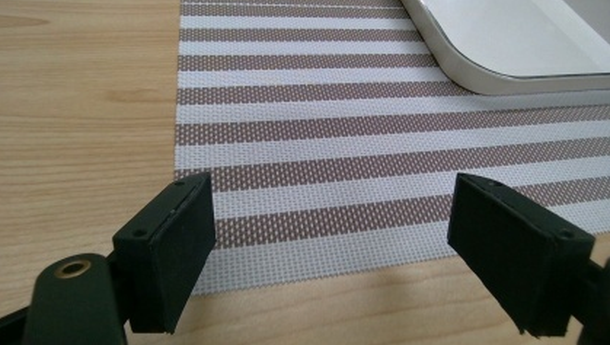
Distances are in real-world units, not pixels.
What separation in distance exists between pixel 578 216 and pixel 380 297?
0.336 feet

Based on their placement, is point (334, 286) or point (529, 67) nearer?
point (334, 286)

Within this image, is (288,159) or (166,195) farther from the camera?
(288,159)

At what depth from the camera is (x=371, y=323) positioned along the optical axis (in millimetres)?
105

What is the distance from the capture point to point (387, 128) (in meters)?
0.151

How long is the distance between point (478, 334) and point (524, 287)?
5.3cm

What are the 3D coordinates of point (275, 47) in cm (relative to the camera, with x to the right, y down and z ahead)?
(-1.6, -6.8, 17.0)

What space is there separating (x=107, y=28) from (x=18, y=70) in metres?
0.044

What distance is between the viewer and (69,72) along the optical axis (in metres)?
0.143

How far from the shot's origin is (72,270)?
0.061 meters

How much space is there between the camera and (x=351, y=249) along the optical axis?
117 mm

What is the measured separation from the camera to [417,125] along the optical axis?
15.4cm

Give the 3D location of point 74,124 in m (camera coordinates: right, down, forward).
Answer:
(-0.096, -0.020, 0.129)

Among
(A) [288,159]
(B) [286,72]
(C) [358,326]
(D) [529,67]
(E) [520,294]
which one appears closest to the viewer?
(E) [520,294]

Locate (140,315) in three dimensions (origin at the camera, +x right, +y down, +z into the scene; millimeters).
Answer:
(-34, 30, 65)

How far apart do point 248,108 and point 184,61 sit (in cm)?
4.3

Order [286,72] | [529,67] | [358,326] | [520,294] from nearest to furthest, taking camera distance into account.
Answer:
[520,294] < [358,326] < [286,72] < [529,67]

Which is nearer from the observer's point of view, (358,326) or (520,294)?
(520,294)

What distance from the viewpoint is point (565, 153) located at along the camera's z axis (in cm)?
15.9

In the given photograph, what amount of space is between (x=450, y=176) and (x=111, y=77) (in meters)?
0.162

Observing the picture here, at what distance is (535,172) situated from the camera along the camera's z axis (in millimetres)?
150

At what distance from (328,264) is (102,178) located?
9.1cm

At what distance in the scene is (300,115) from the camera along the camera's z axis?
0.484 ft
